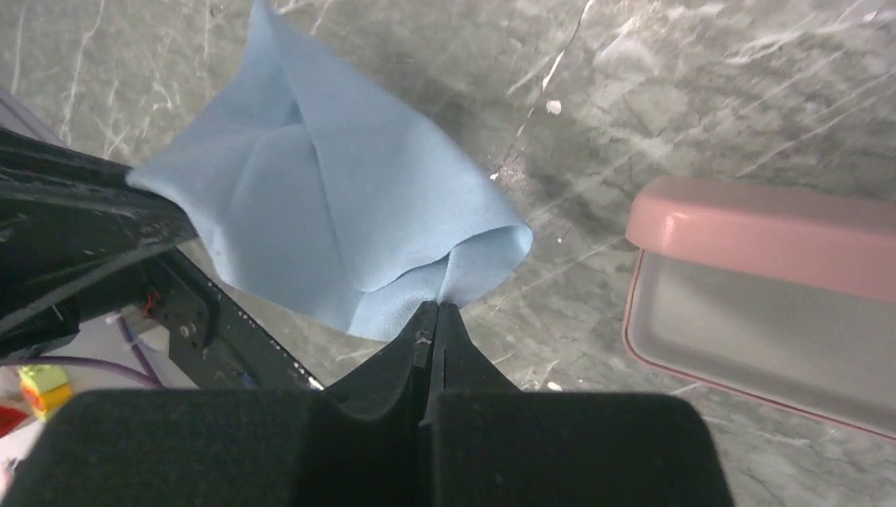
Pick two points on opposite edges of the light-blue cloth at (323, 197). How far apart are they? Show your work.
Real size ≈ 10.9 cm
Endpoints: (204, 110), (466, 303)
Apparent size = √((466 − 204)² + (303 − 110)²) = 325 px
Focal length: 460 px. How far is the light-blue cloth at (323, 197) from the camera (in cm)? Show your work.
Depth = focal length × real size / apparent size = 460 × 10.9 / 325 = 15.4 cm
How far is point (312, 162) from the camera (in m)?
0.141
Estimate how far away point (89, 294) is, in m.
0.357
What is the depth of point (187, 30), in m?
0.298
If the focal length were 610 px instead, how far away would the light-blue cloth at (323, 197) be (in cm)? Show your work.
Depth = focal length × real size / apparent size = 610 × 10.9 / 325 = 20.5 cm
